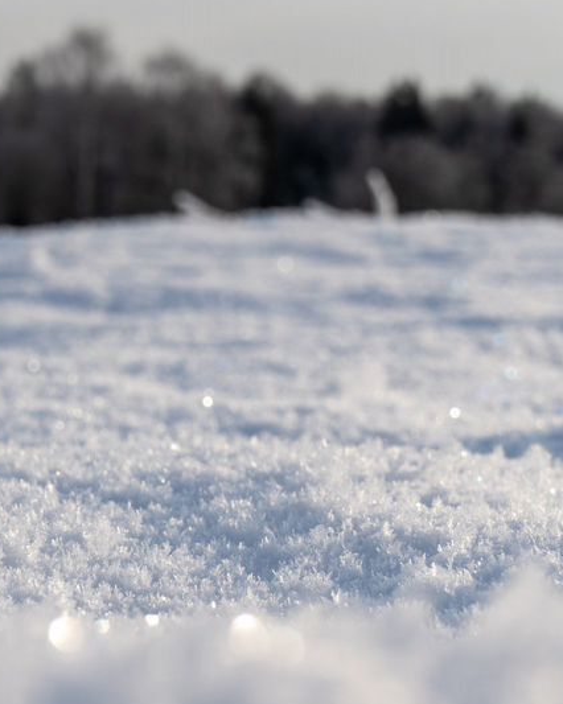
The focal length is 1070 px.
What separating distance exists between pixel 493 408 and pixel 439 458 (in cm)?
100

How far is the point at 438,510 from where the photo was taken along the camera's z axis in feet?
6.32

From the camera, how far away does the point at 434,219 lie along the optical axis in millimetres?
10020

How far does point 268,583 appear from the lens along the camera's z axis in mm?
1657

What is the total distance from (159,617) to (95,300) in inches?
182

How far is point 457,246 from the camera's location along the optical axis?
788 centimetres

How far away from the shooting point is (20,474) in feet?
7.27

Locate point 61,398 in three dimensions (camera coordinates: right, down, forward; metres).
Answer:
(-0.66, 0.14, 3.21)

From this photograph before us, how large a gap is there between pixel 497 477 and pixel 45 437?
1.09 meters

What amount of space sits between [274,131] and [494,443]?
3848cm

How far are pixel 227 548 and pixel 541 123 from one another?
165ft

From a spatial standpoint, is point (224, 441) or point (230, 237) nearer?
point (224, 441)

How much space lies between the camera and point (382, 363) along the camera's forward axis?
438 cm

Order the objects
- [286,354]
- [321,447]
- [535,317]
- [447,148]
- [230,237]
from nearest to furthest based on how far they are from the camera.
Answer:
[321,447], [286,354], [535,317], [230,237], [447,148]

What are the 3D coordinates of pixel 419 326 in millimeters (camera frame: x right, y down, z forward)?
(676, -122, 5271)

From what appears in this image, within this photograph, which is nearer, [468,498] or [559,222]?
[468,498]

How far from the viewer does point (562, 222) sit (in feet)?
31.6

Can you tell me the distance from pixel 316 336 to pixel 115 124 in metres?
30.3

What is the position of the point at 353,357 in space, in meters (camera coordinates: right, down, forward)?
(0.30, 0.02, 4.53)

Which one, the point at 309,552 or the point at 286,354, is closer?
the point at 309,552

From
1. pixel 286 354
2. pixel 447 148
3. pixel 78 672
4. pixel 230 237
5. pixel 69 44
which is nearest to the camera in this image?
pixel 78 672

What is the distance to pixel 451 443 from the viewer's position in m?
2.68

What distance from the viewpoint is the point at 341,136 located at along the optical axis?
45.5 m
